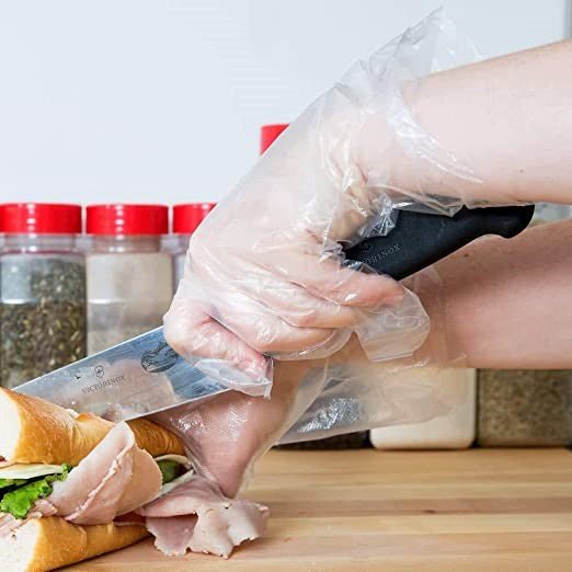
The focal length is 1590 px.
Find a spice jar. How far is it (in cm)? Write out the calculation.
Location: (126, 272)
Opposite edges: (117, 343), (133, 205)
Size in the image = sqrt((133 - 117)**2 + (343 - 205)**2) = 139 px
Physical size ~ 9.6 cm
Depth = focal length * physical size / size in the image = 1590 * 9.6 / 139 = 109.8 cm
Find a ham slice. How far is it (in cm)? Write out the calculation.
Location: (203, 519)
Opposite edges: (136, 511), (265, 522)
Size in the image = sqrt((265 - 136)**2 + (522 - 511)**2) = 129 px
Physical size ~ 6.8 cm
Depth = focal length * physical size / size in the image = 1590 * 6.8 / 129 = 83.8 cm
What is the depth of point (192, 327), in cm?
77.9
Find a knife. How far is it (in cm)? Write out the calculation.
Location: (199, 380)
Opposite edges: (15, 389), (533, 205)
Size in the image = sqrt((533 - 15)**2 + (389 - 205)**2) = 550 px
Physical size ~ 28.6 cm
Depth = focal length * physical size / size in the image = 1590 * 28.6 / 550 = 82.7 cm
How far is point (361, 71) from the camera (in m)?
0.76
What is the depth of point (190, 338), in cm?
77.9
